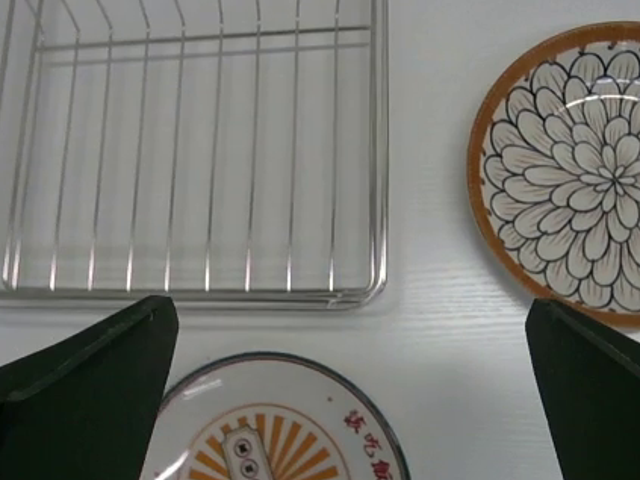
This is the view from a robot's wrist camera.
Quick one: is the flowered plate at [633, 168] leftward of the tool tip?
Nope.
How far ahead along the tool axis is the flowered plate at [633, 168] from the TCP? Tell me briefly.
Approx. 21.0 centimetres.
